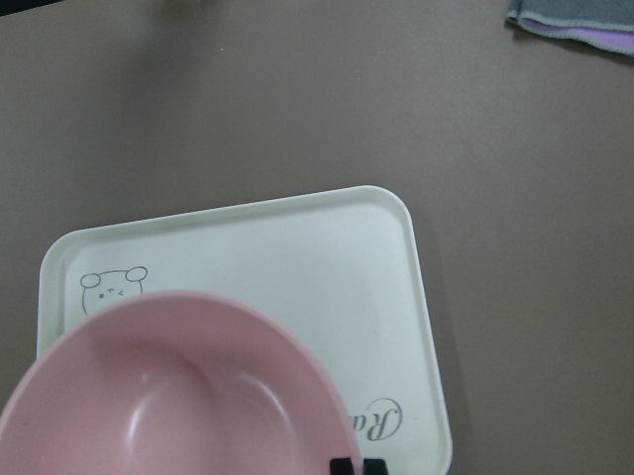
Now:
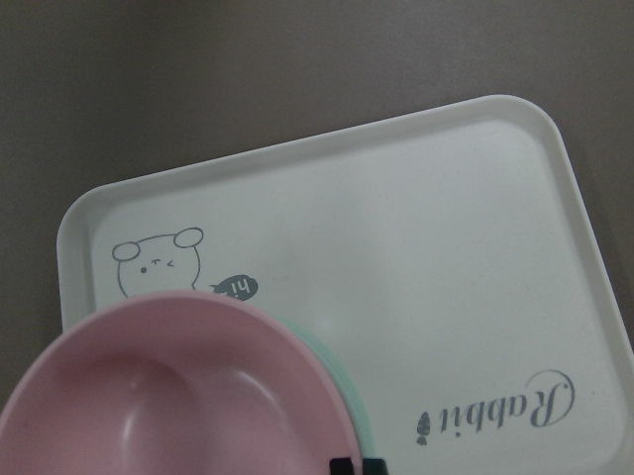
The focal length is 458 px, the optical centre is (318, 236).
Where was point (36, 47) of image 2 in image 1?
[44, 117]
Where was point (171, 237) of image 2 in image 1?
[124, 272]
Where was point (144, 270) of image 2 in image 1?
[101, 296]
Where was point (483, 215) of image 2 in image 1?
[353, 276]
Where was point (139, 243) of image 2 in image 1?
[100, 275]
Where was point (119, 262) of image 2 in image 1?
[84, 288]
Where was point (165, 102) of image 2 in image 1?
[133, 169]
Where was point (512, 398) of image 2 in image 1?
[356, 417]
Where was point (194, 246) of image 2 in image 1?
[139, 281]
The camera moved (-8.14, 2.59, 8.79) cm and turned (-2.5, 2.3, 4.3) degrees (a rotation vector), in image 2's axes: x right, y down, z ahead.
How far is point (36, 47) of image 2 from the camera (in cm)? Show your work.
Match in image 1: (44, 117)
Lens distortion: small
Without the rotation = (44, 117) rotated by (2.5, -2.3, -4.3) degrees = (6, 115)
Disparity in y = 115 - 47 = 68 px
Pixels from centre = 115 - 236 = -121 px
Depth = (focal length · move down - pixels from centre · move ahead) / disparity = (458 · 2.59 - (-121) · 8.79) / 68 = (1186.22 - (-1063.59)) / 68 = 2249.81 / 68 = 33.1 cm
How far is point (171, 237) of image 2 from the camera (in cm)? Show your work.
Match in image 1: (124, 272)
Lens distortion: small
Without the rotation = (124, 272) rotated by (2.5, -2.3, -4.3) degrees = (105, 268)
Disparity in x = 105 - 171 = -66 px
Pixels from centre = 105 - 318 = -213 px
Depth = (focal length · move right - pixels from centre · move ahead) / disparity = (458 · (-8.14) - (-213) · 8.79) / (-66) = (-3728.12 - (-1872.27)) / (-66) = -1855.85 / (-66) = 28.1 cm
